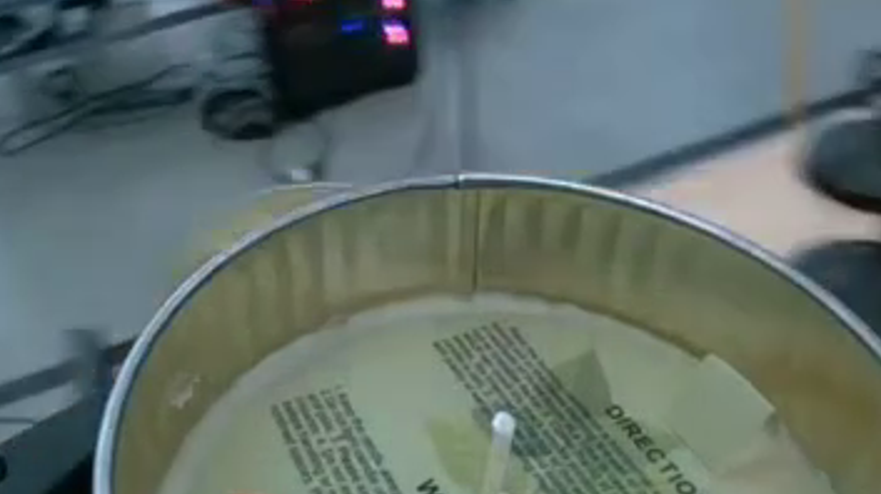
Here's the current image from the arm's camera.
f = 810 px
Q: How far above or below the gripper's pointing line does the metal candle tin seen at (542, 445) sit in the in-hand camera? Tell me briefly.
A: Approximately 4 mm down.
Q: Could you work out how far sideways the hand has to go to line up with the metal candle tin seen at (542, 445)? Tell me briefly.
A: That's 8 mm to the right.
